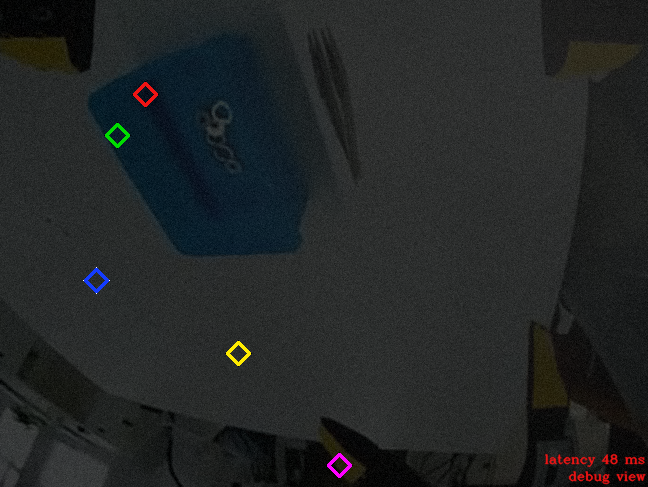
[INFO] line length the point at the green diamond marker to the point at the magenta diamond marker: 292 mm
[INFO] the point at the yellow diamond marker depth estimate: 590 mm
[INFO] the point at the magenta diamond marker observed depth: 240 mm
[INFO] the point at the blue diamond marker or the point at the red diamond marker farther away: The point at the blue diamond marker
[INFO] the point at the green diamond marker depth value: 270 mm
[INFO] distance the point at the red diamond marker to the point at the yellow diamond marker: 422 mm
